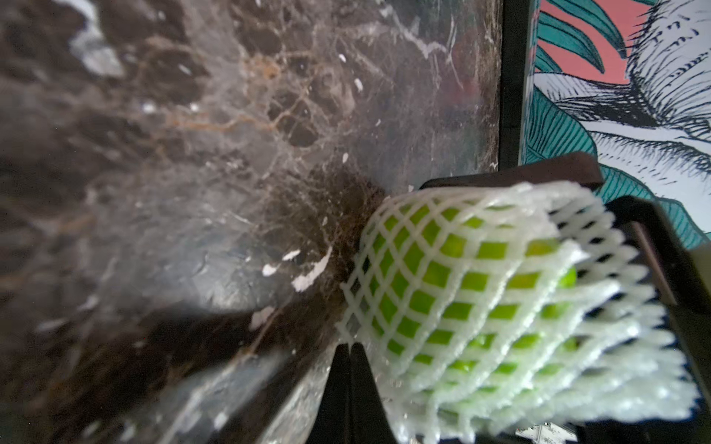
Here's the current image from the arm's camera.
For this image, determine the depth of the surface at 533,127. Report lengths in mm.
Estimated at 524 millimetres.
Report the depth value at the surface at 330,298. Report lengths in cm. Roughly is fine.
It's 10 centimetres away.
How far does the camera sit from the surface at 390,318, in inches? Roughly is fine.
3 inches or so.
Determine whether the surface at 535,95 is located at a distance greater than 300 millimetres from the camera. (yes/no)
Yes
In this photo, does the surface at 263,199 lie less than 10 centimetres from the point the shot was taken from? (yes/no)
Yes
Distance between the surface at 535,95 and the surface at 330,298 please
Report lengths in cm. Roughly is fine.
Close to 62 centimetres.
